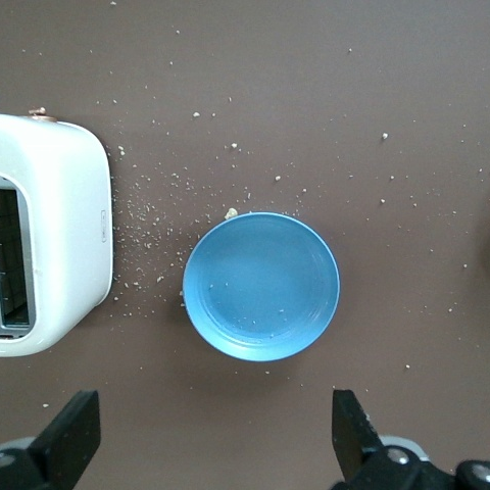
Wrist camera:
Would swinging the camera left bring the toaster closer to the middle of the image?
yes
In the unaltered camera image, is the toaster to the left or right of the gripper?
left
